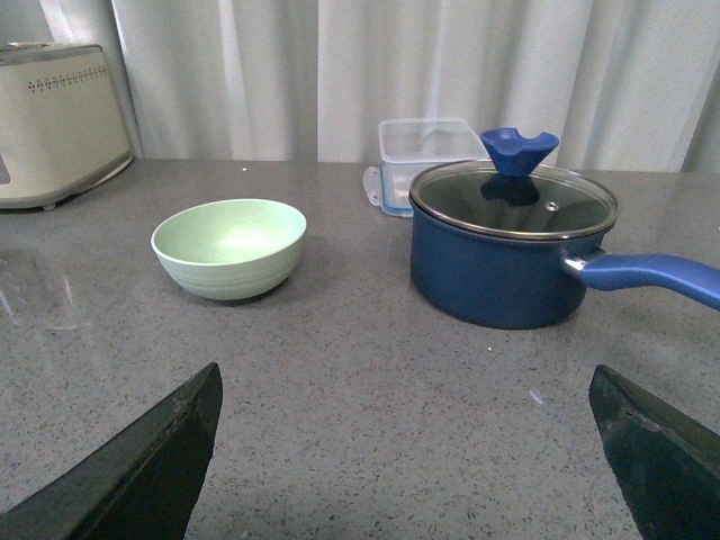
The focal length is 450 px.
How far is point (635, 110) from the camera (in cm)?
67.2
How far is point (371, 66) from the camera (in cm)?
67.5
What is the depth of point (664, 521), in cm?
7.9
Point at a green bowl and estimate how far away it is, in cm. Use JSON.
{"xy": [226, 250], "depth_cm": 44.6}
